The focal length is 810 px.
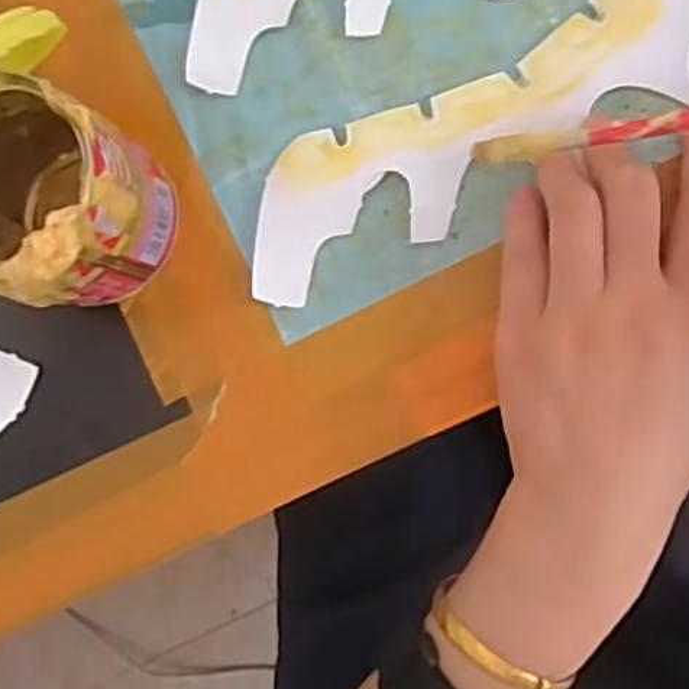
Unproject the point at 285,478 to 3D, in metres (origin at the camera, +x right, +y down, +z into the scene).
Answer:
(-0.019, 0.048, 0.304)

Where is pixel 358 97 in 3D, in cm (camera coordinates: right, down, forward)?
(0.7, -9.5, 30.9)

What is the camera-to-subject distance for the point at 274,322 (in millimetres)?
309

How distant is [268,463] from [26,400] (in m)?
0.097

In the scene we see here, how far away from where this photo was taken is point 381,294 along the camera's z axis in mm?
305

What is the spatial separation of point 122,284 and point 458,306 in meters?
0.122

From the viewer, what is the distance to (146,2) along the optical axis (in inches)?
12.82

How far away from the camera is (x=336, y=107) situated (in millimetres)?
310

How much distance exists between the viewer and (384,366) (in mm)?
302

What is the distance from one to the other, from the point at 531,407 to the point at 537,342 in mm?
22

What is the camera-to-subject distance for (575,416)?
261 mm

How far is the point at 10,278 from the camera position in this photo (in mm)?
253

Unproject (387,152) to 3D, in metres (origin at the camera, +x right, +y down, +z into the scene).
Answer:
(0.018, -0.072, 0.301)

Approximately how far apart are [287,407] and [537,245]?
4.30 inches

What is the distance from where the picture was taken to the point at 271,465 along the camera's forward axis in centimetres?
30.6

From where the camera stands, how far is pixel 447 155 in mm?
298
